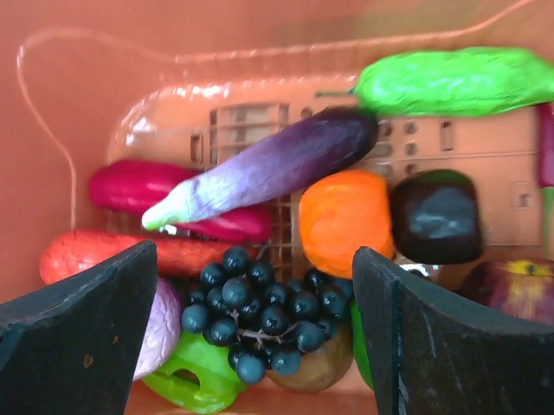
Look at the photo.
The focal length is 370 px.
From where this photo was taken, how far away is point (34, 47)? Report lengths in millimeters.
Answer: Approximately 212 mm.
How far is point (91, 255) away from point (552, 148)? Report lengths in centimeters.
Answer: About 31.0 cm apart.
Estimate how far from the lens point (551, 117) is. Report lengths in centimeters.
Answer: About 25.1 cm.
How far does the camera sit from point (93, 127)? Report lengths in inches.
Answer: It's about 11.1 in away.
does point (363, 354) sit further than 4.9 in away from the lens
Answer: Yep.
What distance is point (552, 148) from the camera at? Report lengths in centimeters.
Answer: Close to 24.9 cm.
